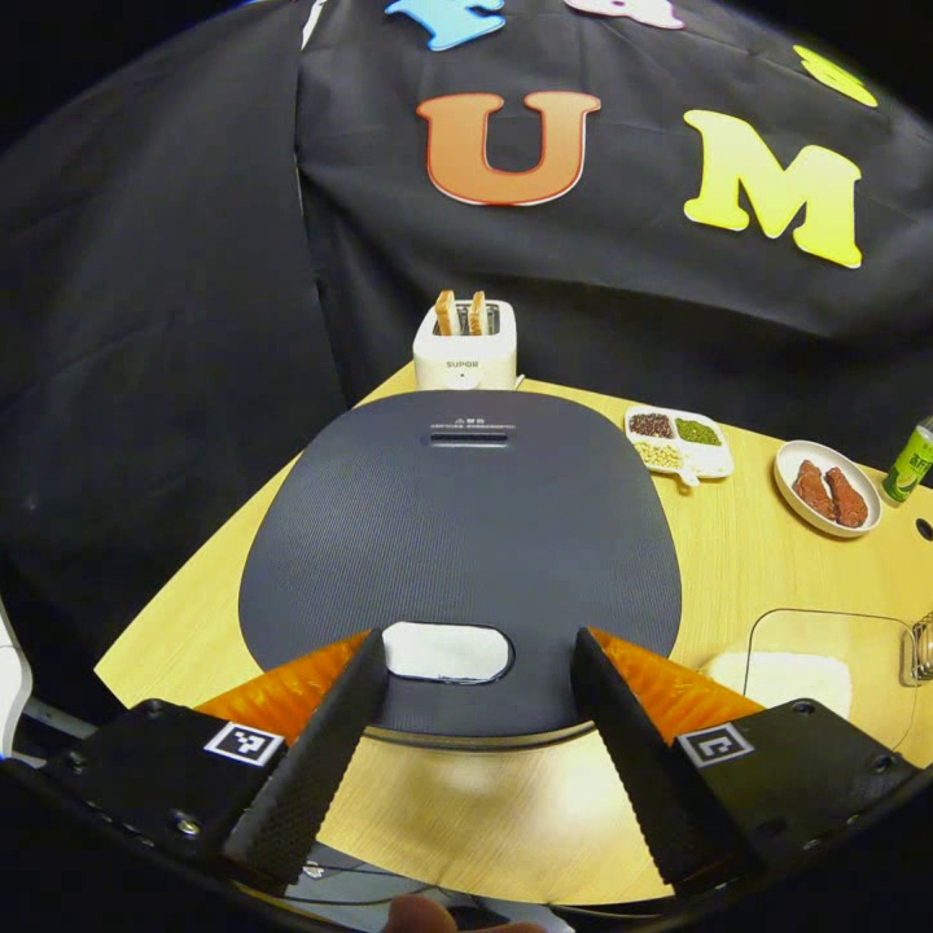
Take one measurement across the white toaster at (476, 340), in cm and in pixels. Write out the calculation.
True size ≈ 11.0 cm
Edge pixels: (413, 341), (516, 340)
Size in the image = √((516 − 413)² + (341 − 340)²) = 103 px
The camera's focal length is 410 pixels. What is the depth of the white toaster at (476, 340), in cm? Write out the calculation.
Depth = focal length × true size / size in the image = 410 × 11.0 / 103 = 43.8 cm
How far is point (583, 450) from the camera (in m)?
0.232
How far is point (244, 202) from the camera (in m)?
0.467
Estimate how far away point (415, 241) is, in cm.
62.5
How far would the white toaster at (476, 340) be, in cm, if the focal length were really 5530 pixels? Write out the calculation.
Depth = focal length × true size / size in the image = 5530 × 11.0 / 103 = 590.6 cm
